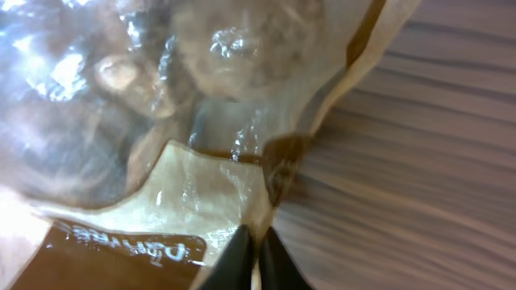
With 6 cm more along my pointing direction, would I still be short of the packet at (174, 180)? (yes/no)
No
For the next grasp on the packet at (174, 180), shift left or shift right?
left
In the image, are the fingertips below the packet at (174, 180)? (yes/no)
Yes
